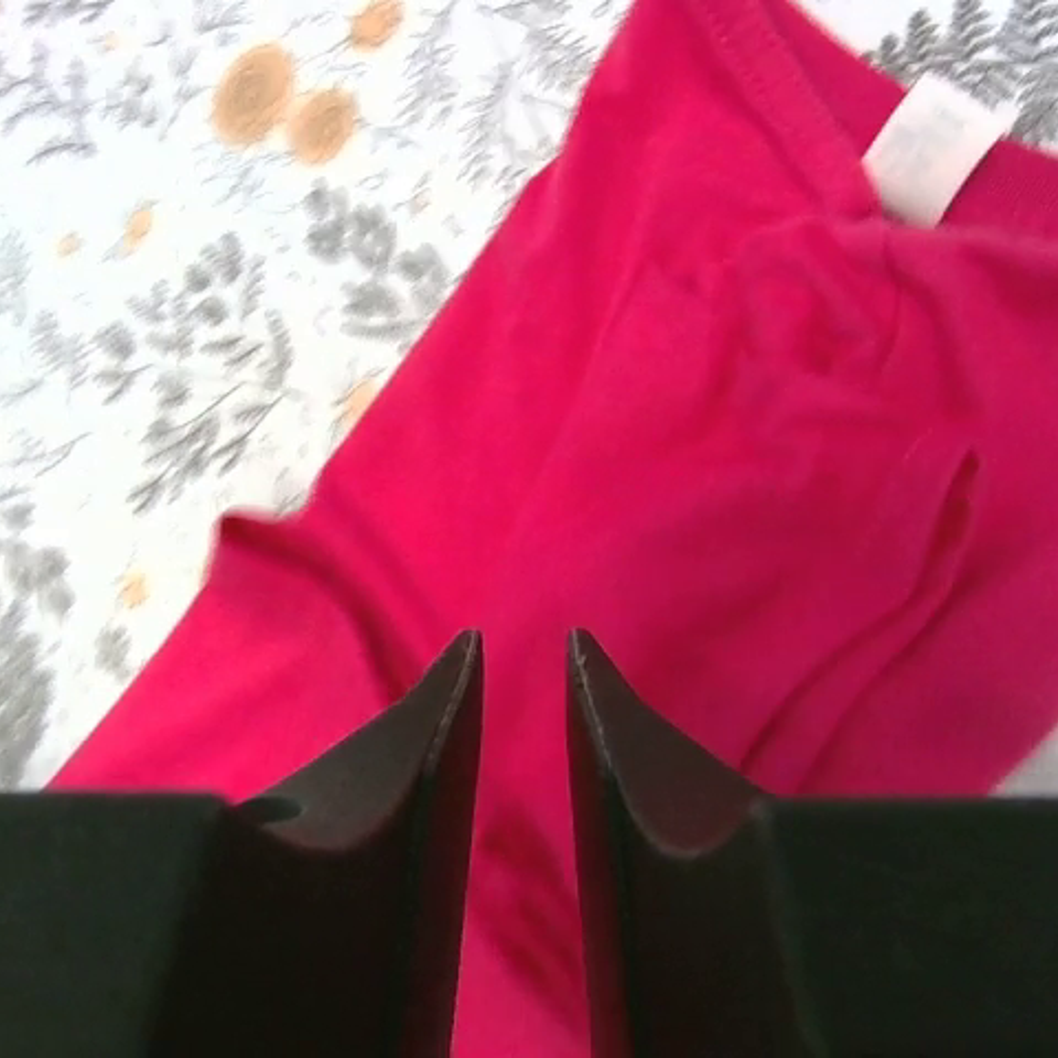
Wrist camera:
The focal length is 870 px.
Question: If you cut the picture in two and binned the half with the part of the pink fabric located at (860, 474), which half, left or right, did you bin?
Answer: Right

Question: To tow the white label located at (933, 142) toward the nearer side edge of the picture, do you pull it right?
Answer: Yes

